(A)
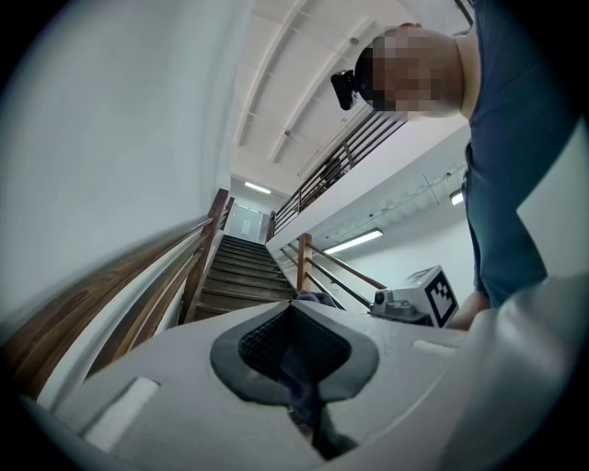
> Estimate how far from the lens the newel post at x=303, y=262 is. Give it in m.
~1.91 m.
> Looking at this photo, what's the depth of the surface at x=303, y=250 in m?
~1.99 m.
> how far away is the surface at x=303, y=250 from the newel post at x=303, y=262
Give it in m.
~0.18 m.
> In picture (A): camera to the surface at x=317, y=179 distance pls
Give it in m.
~2.72 m.
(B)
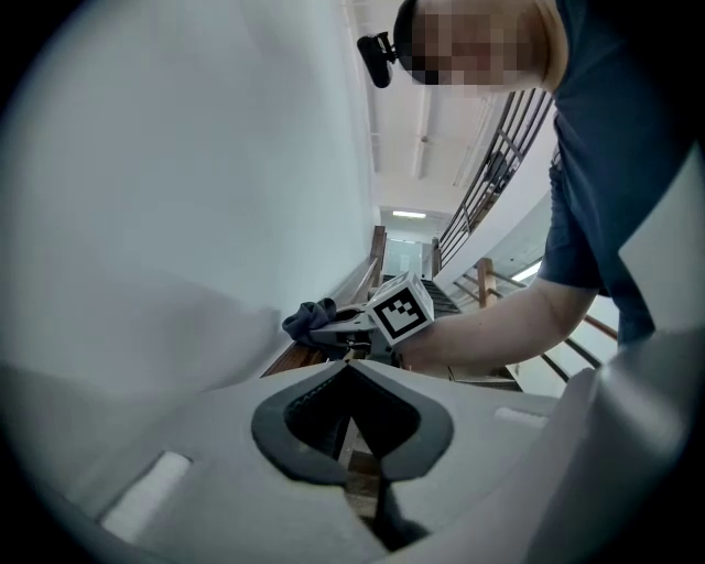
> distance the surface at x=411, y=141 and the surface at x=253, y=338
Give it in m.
~5.24 m.
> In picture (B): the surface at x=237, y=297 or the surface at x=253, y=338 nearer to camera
The surface at x=237, y=297.
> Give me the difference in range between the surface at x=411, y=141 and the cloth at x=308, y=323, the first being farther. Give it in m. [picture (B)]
~3.22 m.
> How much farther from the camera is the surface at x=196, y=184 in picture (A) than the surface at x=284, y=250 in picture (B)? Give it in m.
0.51 m.
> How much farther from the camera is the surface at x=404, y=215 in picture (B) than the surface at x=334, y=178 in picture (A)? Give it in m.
3.07 m.
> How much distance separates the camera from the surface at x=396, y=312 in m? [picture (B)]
~0.20 m.
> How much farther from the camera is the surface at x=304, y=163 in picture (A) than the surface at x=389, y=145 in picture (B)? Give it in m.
1.07 m.
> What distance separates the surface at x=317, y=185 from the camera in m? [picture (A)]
~2.46 m.
